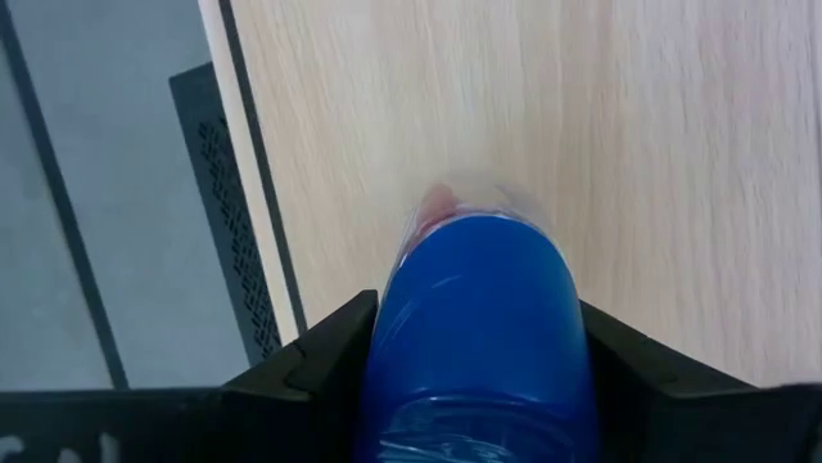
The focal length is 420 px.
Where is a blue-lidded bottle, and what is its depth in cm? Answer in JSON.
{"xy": [474, 337], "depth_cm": 6.9}
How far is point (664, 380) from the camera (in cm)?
6.0
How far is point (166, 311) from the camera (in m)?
1.322
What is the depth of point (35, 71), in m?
1.292
